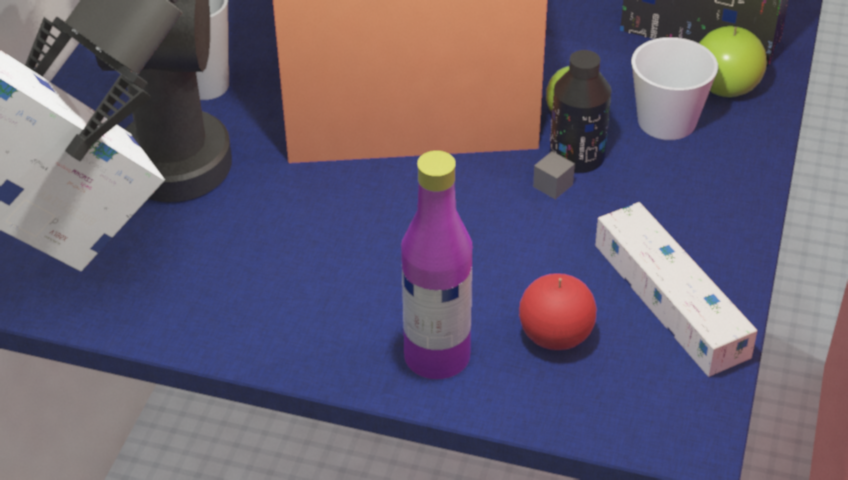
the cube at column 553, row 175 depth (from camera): 150 centimetres
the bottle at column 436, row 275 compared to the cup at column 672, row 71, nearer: the bottle
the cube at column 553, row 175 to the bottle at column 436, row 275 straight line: 29 centimetres
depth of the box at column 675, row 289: 137 centimetres
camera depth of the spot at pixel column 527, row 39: 147 centimetres
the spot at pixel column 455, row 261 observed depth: 125 centimetres
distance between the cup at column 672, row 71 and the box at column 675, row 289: 32 centimetres
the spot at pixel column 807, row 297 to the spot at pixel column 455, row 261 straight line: 142 centimetres
